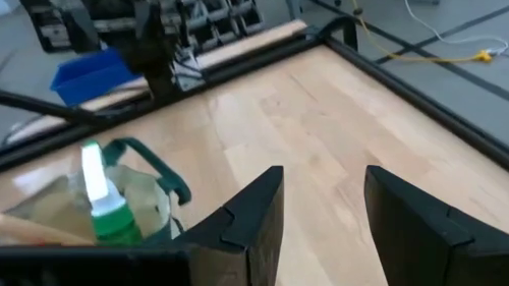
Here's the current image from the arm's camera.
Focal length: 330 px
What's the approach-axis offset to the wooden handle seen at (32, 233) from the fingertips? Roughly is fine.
Around 138mm

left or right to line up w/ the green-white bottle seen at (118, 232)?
Left

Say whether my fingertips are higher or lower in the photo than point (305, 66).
Lower

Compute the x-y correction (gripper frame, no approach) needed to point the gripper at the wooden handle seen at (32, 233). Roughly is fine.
Left: 240mm, then down: 138mm

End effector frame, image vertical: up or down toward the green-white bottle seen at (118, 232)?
Down

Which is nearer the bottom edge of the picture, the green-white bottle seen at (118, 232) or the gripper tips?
The green-white bottle seen at (118, 232)

